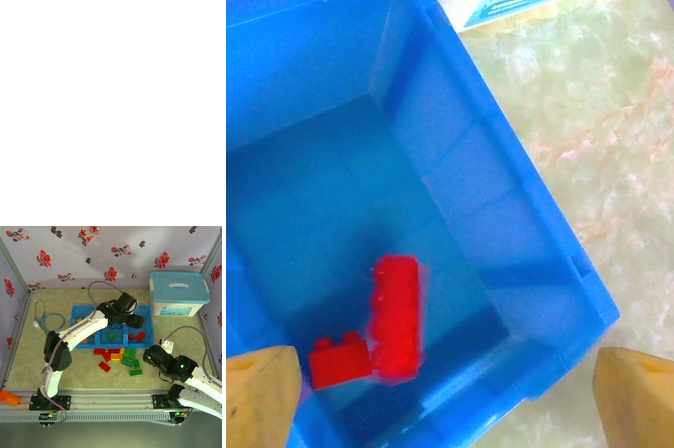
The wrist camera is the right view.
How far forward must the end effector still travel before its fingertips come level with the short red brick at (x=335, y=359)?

8.0 centimetres

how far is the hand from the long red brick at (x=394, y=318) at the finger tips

12.7 centimetres

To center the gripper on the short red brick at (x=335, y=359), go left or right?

left

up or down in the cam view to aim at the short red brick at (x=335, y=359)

down

